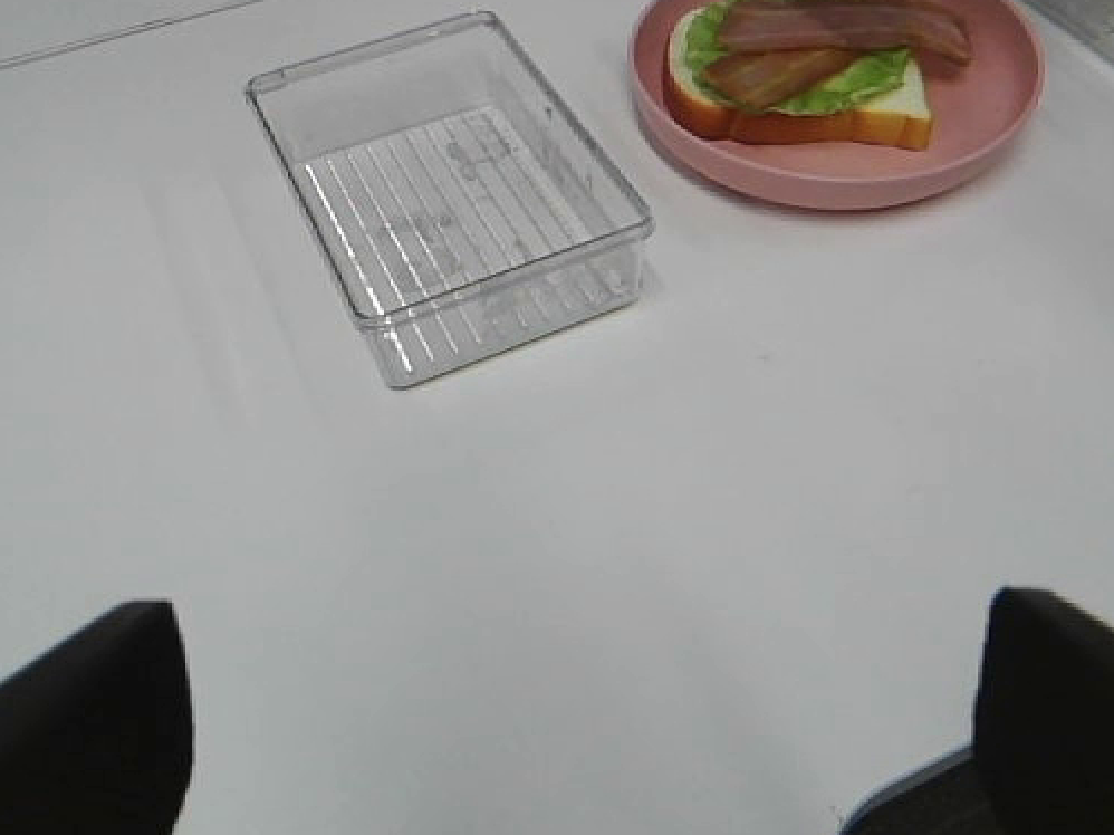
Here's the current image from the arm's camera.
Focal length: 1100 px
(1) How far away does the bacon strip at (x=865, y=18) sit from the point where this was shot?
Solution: Close to 568 millimetres.
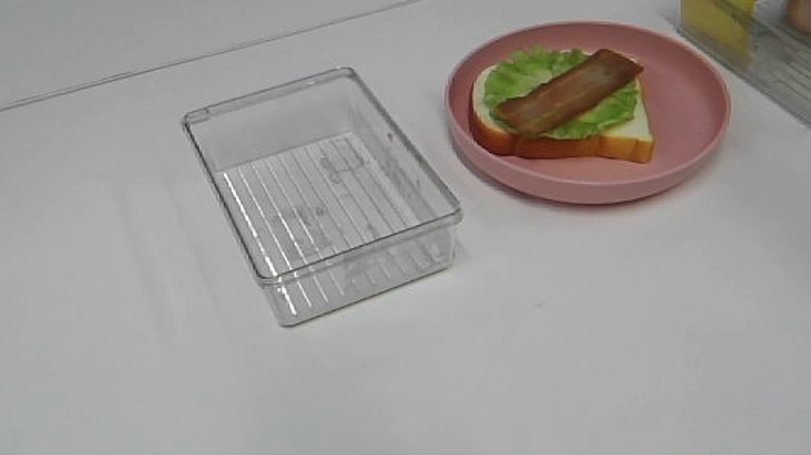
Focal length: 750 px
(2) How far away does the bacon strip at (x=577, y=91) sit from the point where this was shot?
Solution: Close to 562 millimetres.
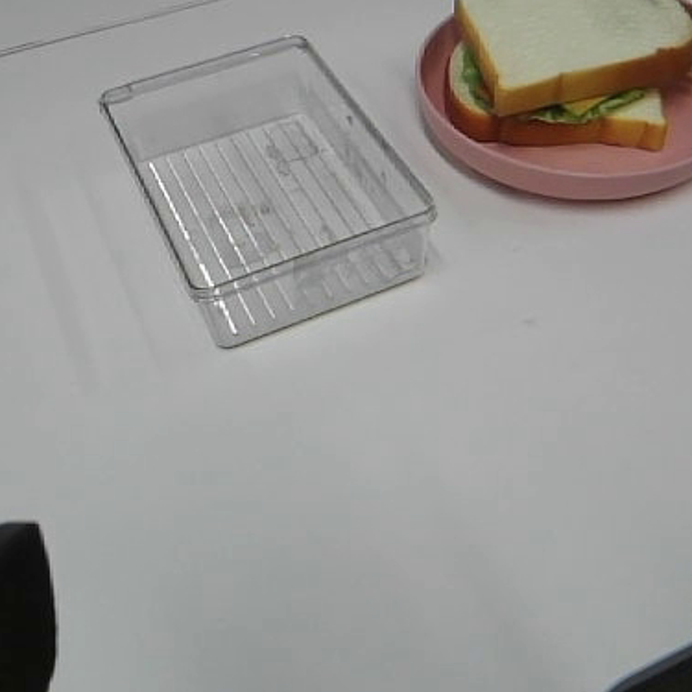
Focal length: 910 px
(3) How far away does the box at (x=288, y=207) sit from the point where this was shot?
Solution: Close to 543 millimetres.
